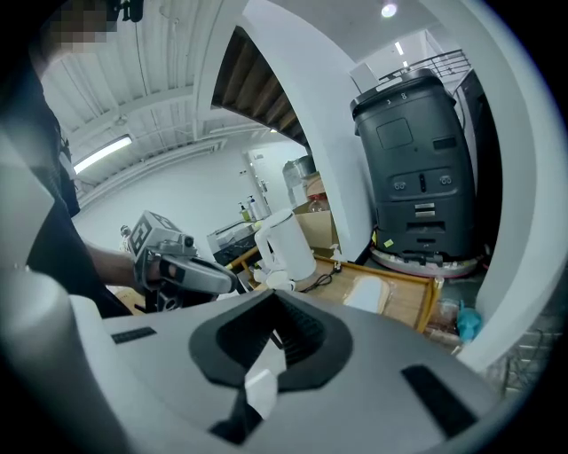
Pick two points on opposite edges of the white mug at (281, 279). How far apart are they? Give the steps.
Physical size: about 9.5 cm
Opposite edges: (266, 278), (293, 281)
Apparent size = sqrt((293 - 266)^2 + (281 - 278)^2) = 27 px
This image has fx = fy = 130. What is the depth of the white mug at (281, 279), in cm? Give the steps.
Distance = focal length * physical size / apparent size = 130 * 9.5 / 27 = 45.7 cm
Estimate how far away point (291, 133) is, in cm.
227.4
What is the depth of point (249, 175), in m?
3.263
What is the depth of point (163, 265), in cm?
14.8
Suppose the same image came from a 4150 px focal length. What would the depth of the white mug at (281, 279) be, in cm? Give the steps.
Distance = focal length * physical size / apparent size = 4150 * 9.5 / 27 = 1460.2 cm
